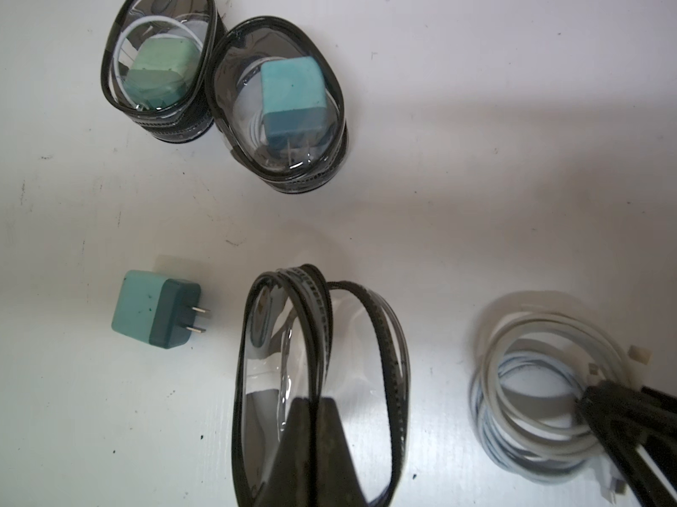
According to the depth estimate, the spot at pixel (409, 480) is 18 cm from the camera.
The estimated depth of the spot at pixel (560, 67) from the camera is 20 cm.
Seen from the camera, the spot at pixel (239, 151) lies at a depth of 17 cm.
